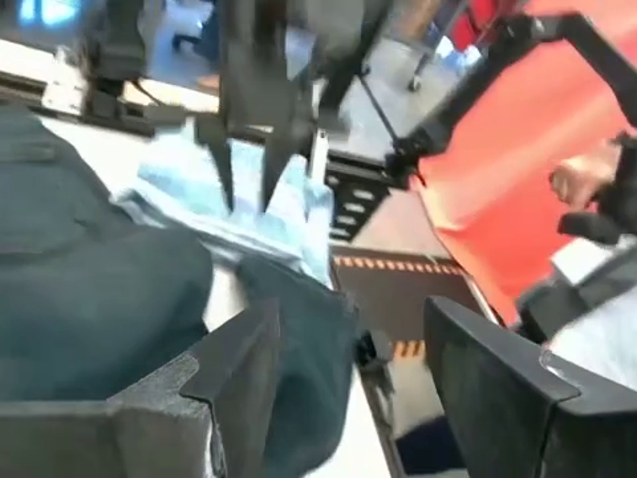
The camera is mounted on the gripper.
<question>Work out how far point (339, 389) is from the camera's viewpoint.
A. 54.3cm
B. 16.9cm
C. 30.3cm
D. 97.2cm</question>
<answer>A. 54.3cm</answer>
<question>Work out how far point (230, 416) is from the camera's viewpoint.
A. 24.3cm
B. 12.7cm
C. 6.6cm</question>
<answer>C. 6.6cm</answer>
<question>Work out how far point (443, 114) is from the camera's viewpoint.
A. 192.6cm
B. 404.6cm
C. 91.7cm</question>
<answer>C. 91.7cm</answer>
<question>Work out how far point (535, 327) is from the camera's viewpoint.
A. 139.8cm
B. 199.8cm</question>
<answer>A. 139.8cm</answer>
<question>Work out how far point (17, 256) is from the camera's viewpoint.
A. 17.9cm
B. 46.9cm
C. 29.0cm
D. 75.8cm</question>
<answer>B. 46.9cm</answer>
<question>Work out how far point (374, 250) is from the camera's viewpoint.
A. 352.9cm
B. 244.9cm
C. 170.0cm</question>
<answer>B. 244.9cm</answer>
